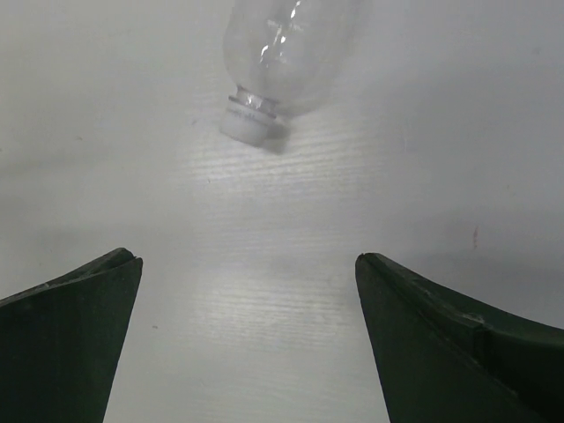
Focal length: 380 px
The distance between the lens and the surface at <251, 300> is 27.7 cm.
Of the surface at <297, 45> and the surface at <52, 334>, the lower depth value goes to the surface at <52, 334>.
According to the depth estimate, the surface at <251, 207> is 27.5 cm from the camera.
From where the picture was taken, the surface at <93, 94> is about 30.2 cm away.
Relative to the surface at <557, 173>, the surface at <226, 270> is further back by 4.9 cm.
